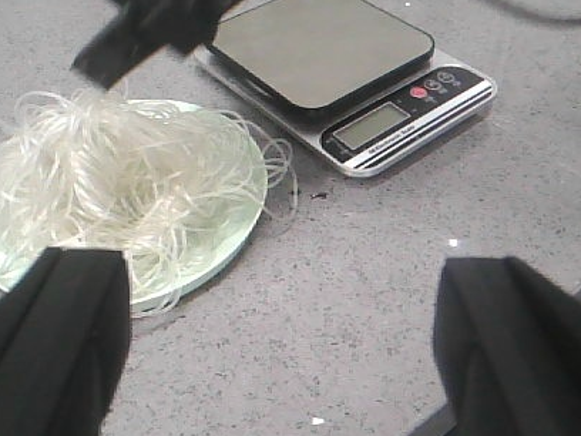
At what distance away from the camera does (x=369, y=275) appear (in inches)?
16.06

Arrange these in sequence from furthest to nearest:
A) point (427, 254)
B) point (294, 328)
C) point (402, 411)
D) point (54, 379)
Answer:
point (427, 254) > point (294, 328) > point (402, 411) > point (54, 379)

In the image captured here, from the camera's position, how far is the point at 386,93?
0.493 m

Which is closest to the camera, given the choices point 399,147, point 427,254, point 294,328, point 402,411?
point 402,411

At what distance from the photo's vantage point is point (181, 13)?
280mm

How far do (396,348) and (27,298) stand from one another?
0.977 ft

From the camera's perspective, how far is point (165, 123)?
1.266 feet

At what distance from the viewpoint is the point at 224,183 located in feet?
1.355

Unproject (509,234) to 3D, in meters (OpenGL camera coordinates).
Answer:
(0.131, -0.009, -0.426)

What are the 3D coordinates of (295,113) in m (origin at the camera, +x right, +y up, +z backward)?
(0.003, 0.071, -0.469)

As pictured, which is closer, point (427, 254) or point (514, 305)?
point (514, 305)

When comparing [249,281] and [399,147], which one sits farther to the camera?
[399,147]

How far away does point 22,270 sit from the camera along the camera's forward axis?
0.396 m

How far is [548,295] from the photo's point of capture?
9.7cm

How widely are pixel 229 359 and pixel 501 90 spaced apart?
29.9 centimetres

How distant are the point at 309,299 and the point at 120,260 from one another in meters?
0.295

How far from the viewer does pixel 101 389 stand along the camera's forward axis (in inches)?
3.94

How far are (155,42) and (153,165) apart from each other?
9.9cm

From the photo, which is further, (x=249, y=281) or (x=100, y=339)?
(x=249, y=281)

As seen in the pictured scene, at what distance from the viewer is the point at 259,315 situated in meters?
0.393

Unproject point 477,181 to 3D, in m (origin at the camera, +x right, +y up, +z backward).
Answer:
(0.123, 0.024, -0.459)

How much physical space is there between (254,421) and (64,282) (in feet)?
0.870

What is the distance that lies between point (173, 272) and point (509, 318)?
31.1 centimetres
